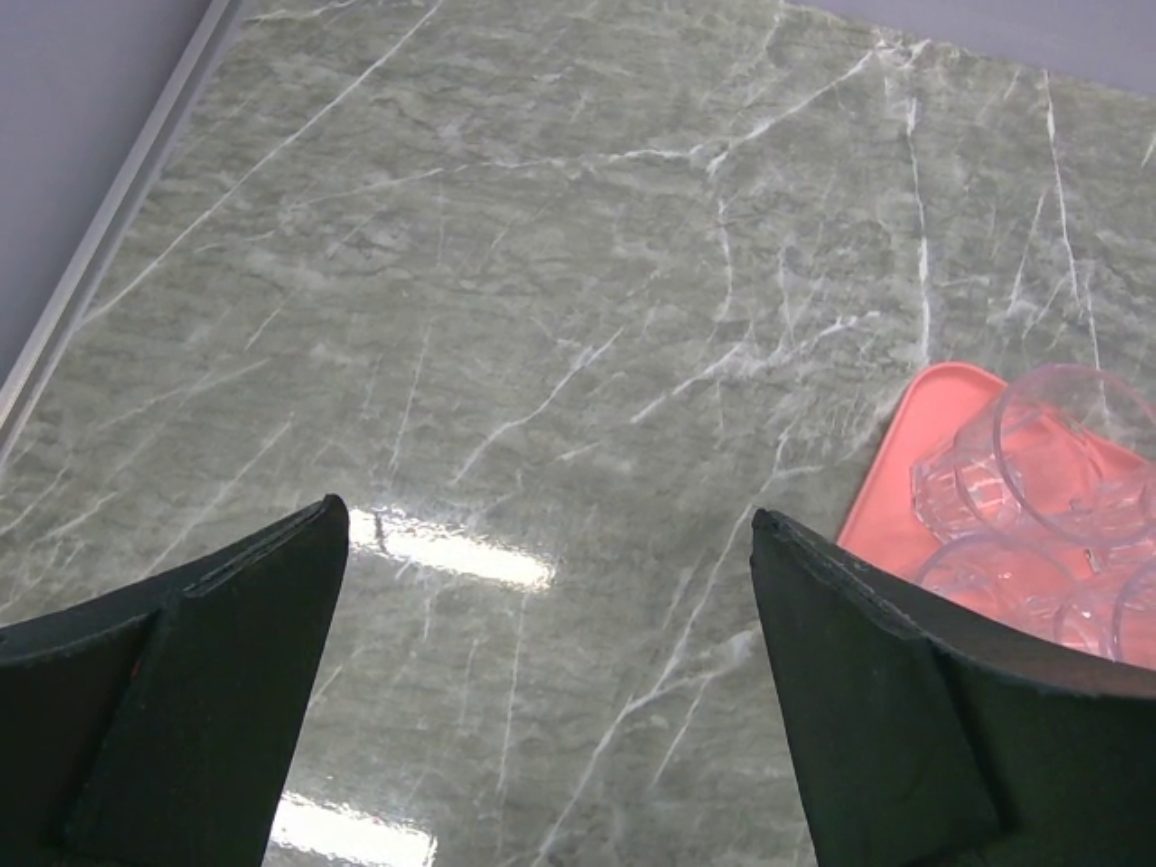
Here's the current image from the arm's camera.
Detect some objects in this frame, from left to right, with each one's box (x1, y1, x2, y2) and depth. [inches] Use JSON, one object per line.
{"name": "clear plastic cup", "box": [912, 365, 1156, 551], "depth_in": 15.5}
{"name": "clear plastic cup", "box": [914, 533, 1078, 639], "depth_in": 14.7}
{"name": "clear plastic cup", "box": [1053, 573, 1131, 661], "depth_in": 14.7}
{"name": "clear plastic cup", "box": [1093, 464, 1156, 571], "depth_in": 15.4}
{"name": "clear plastic cup", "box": [1113, 564, 1156, 670], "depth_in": 14.9}

